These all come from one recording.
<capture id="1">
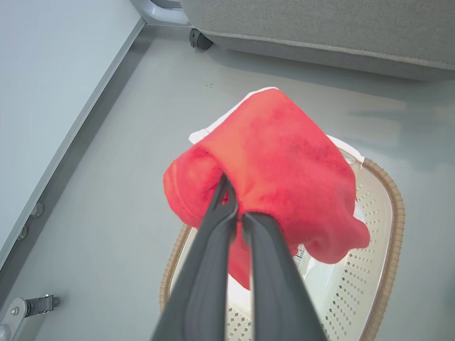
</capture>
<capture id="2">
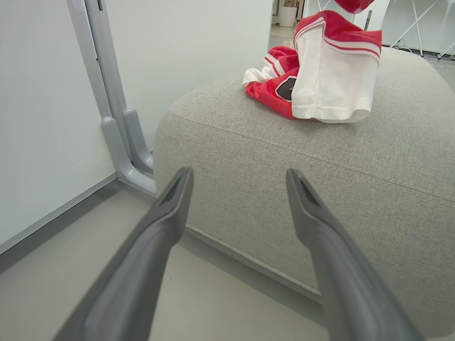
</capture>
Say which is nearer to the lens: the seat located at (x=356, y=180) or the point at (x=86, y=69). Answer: seat located at (x=356, y=180)
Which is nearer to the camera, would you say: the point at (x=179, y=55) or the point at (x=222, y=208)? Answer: point at (x=222, y=208)
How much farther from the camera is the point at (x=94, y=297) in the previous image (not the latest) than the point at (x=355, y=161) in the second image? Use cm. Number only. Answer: 21.3
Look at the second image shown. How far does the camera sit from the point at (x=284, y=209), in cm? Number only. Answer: 31.6
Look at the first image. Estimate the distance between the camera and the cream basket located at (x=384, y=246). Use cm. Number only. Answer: 25.6
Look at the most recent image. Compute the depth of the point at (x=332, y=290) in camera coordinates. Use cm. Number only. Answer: 6.4
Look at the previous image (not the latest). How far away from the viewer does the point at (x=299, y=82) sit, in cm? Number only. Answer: 50.2
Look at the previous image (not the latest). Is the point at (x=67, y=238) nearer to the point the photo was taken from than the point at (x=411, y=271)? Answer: no
